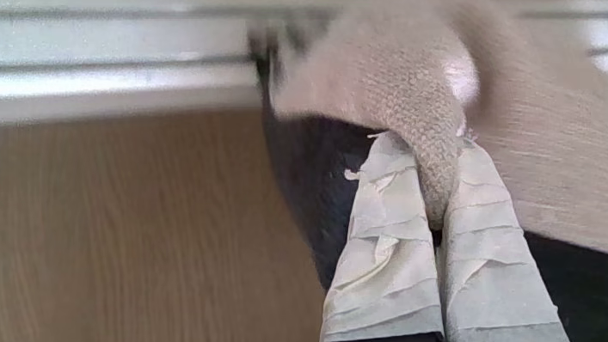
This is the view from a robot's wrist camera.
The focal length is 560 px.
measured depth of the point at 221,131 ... 0.549 m
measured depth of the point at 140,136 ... 0.530 m
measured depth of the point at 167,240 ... 0.531 m
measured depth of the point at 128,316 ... 0.518 m
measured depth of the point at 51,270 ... 0.503 m
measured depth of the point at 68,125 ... 0.514 m
